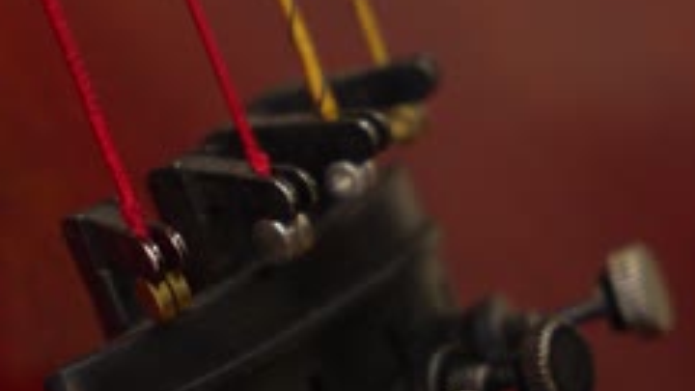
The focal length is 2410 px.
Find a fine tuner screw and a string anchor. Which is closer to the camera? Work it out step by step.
Fine tuner screw: pixel (609, 302), depth: about 24.8 cm
String anchor: pixel (128, 267), depth: about 21.3 cm
Comparison: 21.3 < 24.8
Closer: string anchor
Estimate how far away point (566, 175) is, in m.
0.295
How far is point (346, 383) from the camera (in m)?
0.224
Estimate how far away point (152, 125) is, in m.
0.249
